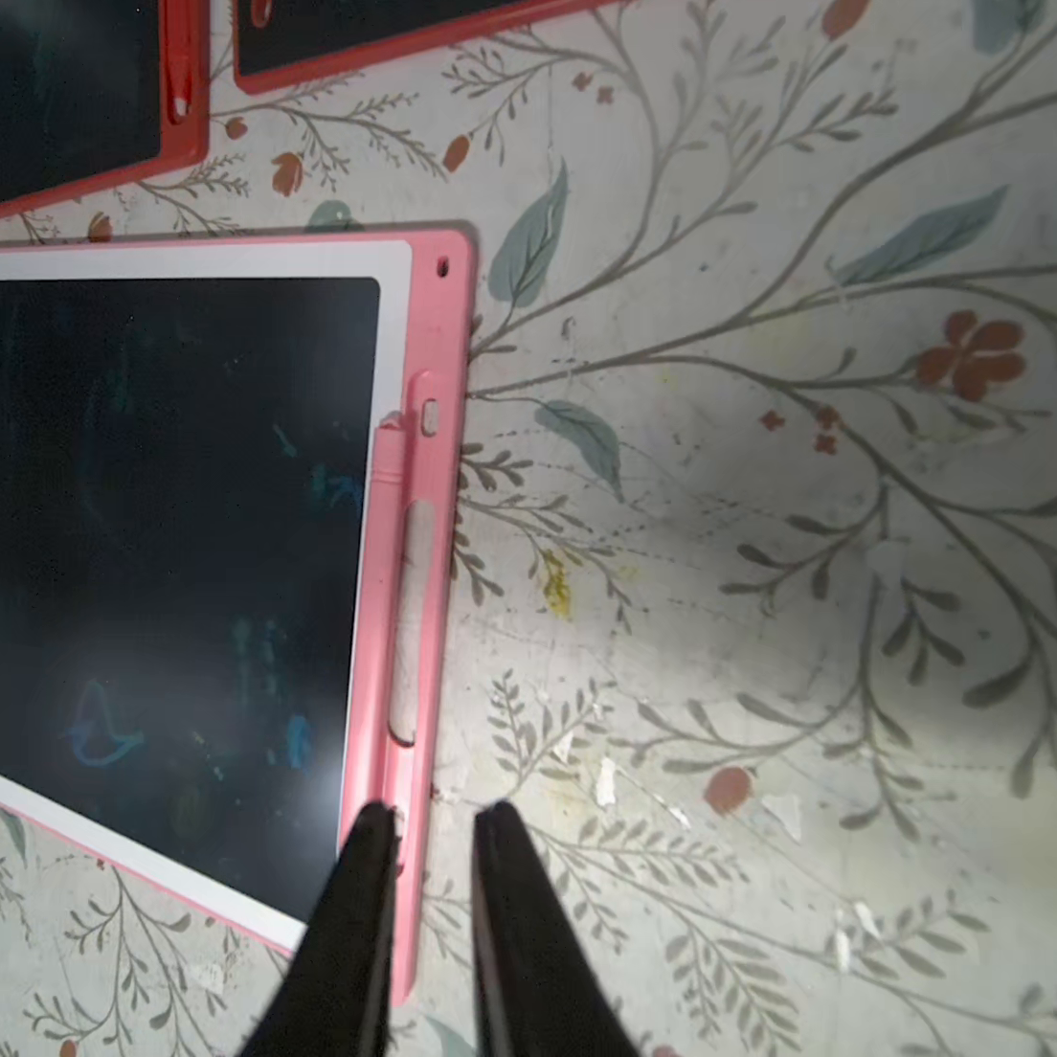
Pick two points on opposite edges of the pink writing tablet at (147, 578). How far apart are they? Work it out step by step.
Real size ≈ 18.7 cm
Edges: (137, 874), (160, 241)
Size in pixels = √((160 − 137)² + (874 − 241)²) = 633 px
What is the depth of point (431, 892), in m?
0.17
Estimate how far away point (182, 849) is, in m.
0.20
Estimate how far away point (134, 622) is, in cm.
20.4
